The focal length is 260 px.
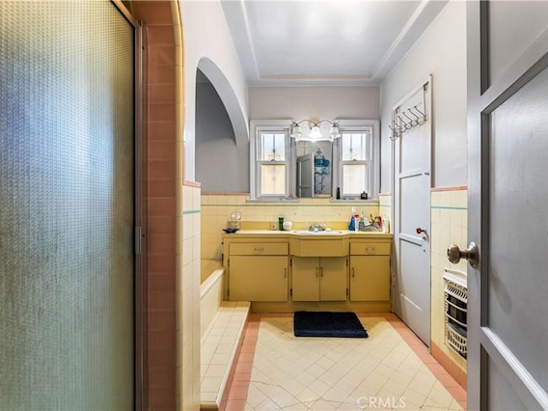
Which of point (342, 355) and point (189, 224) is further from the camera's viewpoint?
point (342, 355)

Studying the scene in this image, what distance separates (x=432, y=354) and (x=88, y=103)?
2.62 m

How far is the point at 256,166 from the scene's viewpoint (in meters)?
3.22

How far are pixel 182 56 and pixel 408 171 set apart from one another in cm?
212

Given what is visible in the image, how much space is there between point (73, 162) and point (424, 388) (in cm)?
222

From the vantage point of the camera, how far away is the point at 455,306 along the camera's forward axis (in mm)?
1672

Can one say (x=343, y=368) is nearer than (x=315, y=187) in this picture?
Yes

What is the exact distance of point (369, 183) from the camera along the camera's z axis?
318 cm

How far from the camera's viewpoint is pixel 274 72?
2.94 m

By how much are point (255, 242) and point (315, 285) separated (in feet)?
2.62

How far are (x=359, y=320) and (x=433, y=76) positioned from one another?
2.28 metres

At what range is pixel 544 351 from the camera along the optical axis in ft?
1.52

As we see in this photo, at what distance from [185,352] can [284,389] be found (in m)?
0.84

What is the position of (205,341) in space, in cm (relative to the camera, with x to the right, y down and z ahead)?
(-52, 104, 203)

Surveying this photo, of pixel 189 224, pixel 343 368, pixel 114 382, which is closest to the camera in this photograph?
pixel 114 382

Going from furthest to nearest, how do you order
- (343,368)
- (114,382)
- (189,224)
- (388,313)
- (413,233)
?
(388,313)
(413,233)
(343,368)
(189,224)
(114,382)

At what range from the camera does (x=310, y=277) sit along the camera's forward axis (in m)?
2.83

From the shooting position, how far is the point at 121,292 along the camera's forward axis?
40.0 inches

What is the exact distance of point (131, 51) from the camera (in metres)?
1.08

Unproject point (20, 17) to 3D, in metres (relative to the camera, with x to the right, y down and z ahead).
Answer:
(-0.56, -0.42, 0.60)

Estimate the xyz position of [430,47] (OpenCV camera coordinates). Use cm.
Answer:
(126, -126, 207)

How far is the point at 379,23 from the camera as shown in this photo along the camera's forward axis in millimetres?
2100
